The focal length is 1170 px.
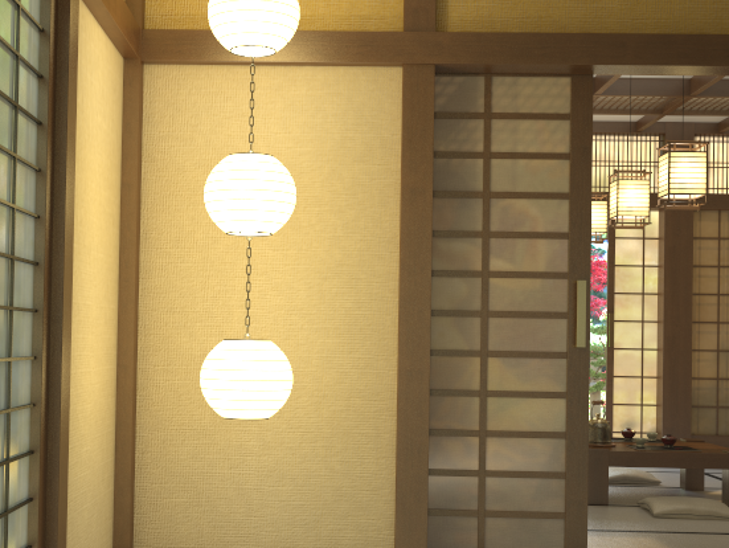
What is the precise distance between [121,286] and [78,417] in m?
0.94

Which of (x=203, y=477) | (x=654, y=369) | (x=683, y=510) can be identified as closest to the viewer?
(x=203, y=477)

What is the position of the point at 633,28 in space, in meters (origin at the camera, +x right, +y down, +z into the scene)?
(1.18, -1.08, 5.34)

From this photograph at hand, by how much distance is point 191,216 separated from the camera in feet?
17.1

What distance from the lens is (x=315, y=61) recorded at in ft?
17.1

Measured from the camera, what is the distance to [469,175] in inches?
213

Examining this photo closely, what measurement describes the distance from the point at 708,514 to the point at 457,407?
2.35 meters

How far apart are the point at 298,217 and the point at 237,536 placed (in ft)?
4.74

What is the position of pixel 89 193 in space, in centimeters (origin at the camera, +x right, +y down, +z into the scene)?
(-105, -31, 443)

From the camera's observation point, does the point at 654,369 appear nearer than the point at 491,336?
No

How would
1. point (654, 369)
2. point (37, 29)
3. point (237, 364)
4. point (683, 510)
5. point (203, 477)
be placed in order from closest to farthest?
point (37, 29) < point (237, 364) < point (203, 477) < point (683, 510) < point (654, 369)

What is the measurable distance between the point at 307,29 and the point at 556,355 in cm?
184

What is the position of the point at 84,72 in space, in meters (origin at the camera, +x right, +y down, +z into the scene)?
(-1.04, -0.75, 4.31)

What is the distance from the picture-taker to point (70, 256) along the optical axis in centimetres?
389

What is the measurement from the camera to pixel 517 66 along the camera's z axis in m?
5.29

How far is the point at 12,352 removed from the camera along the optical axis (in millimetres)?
3424

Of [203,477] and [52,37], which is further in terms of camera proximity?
[203,477]

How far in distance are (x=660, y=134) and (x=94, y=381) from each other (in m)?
7.38

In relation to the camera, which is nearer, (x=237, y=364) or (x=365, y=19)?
(x=237, y=364)

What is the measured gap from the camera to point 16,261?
11.3 ft

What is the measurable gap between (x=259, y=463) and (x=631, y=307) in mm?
6317

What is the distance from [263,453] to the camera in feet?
17.0

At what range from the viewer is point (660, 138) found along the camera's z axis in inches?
424
